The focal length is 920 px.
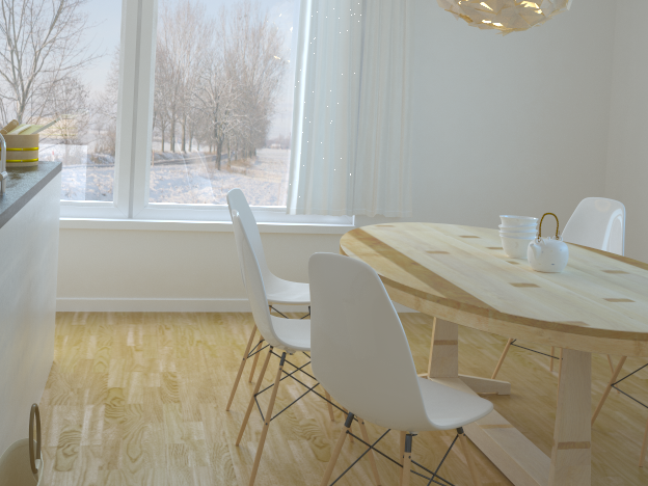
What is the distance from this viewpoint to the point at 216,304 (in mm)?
5666

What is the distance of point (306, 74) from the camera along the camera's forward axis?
5480mm

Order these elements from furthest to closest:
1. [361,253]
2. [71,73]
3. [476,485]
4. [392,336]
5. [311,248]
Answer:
[311,248] > [71,73] > [361,253] > [476,485] > [392,336]

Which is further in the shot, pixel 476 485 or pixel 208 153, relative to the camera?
pixel 208 153

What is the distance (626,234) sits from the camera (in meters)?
5.81

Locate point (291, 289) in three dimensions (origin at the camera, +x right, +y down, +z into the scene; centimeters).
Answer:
(-14, 20, 415)

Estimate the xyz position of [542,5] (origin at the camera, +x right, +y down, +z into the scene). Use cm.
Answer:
(78, -84, 318)

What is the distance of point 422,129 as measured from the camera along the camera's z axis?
5758 millimetres

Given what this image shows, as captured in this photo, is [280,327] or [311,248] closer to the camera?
[280,327]

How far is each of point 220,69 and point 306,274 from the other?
1.37 m

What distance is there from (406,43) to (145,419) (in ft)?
9.51

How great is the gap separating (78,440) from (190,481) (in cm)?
56

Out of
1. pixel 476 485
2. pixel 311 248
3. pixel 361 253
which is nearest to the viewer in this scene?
pixel 476 485

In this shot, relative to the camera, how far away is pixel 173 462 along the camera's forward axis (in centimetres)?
335

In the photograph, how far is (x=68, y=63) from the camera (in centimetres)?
537

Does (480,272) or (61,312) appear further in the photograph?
(61,312)

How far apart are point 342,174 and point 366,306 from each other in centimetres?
329

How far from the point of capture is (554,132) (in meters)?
5.94

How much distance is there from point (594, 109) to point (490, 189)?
2.92 ft

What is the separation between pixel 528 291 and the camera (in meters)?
2.93

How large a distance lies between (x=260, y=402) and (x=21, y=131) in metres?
1.62

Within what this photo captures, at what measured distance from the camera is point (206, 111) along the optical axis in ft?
18.3

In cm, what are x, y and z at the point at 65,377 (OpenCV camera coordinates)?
(-116, 60, 426)
